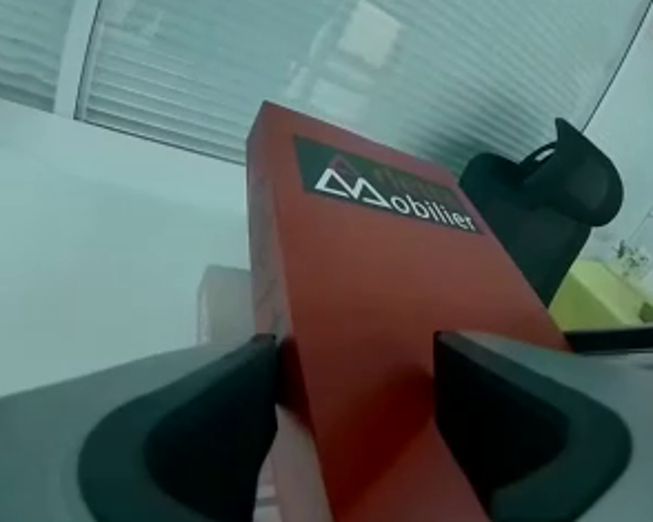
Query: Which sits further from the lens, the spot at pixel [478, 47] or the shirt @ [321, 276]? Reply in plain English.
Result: No shirt in view, so I can't say.
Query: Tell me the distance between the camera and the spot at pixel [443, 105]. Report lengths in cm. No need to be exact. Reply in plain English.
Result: The camera is 57 centimeters from the spot at pixel [443, 105].
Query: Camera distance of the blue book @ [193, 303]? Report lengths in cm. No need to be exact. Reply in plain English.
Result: I don't see any blue book in this image.
